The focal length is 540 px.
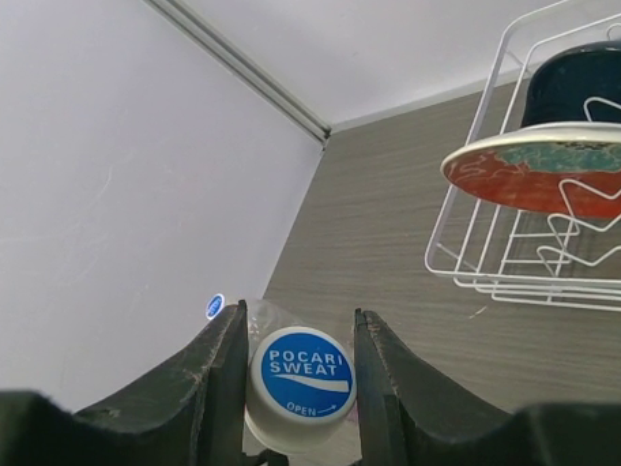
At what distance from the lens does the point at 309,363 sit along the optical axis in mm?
140

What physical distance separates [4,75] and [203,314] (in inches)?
18.21

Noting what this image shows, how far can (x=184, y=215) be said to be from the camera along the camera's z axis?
90.0cm

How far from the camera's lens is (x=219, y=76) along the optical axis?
37.34 inches

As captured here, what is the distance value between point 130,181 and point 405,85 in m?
0.462

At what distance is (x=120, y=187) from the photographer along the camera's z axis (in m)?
0.839

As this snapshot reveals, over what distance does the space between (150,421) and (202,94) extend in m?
0.913

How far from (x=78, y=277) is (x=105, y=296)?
5.0 centimetres

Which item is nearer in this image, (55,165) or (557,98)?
(557,98)

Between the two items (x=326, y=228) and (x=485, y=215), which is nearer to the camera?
(x=485, y=215)

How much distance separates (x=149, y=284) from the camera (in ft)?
2.818

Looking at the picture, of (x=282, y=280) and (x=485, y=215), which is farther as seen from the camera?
(x=282, y=280)

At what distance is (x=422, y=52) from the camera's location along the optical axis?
77.8cm

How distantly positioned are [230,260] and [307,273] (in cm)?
17.4

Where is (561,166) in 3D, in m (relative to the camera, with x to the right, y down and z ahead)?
(0.204, -0.053, 0.432)

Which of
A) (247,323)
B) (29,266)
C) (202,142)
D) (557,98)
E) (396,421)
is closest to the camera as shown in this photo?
(396,421)

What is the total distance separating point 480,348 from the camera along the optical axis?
0.543m

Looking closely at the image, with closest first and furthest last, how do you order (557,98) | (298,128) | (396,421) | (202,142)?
1. (396,421)
2. (557,98)
3. (202,142)
4. (298,128)

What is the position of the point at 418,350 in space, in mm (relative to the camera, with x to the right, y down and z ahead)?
(123, 134, 600)

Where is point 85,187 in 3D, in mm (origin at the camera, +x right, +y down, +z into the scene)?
(-340, -68, 807)

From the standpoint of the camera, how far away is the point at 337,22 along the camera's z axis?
0.794m

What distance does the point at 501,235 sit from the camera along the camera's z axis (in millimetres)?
589

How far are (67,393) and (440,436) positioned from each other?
2.751 ft
